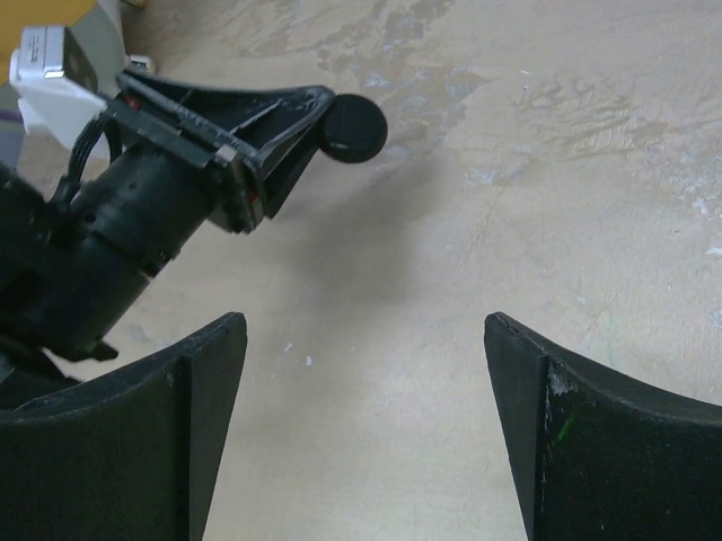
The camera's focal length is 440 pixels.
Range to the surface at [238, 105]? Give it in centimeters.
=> It's about 26.5cm away.
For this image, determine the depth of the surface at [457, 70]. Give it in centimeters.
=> 33.9cm, roughly.
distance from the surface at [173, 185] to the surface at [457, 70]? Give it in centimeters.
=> Roughly 22.9cm in a straight line.
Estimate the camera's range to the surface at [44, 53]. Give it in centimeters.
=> 24.7cm from the camera.
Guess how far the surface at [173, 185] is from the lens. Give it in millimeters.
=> The camera is 236mm from the surface at [173, 185].
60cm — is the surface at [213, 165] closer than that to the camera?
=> yep
